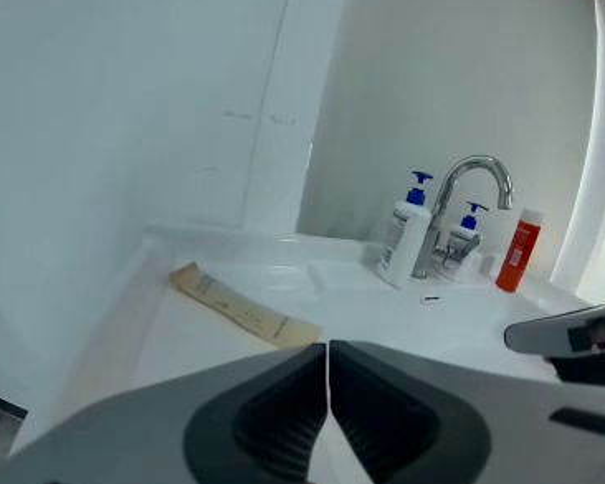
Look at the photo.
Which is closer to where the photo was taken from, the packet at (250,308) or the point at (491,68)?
the packet at (250,308)
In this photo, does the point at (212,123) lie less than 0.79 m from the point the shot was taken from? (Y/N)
Y
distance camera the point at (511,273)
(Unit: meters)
0.505 m
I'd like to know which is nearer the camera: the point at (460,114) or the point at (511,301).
the point at (511,301)
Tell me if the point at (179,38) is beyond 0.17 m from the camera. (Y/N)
Y
